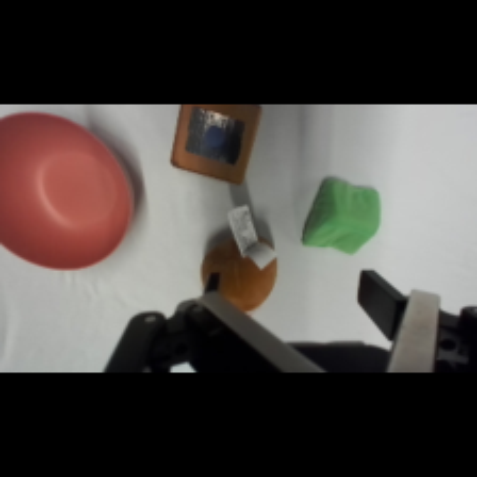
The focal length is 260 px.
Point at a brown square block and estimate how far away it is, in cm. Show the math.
Location: (216, 141)
Opposite edges: (177, 127), (251, 145)
Size in pixels = √((251 - 177)² + (145 - 127)²) = 76 px
True size ≈ 8.5 cm
Depth = focal length · true size / size in pixels = 260 · 8.5 / 76 = 29.1 cm
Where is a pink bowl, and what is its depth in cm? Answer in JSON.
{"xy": [67, 203], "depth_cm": 33.8}
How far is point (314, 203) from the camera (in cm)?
34.8
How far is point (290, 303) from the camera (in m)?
0.400
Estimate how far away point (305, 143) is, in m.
0.326
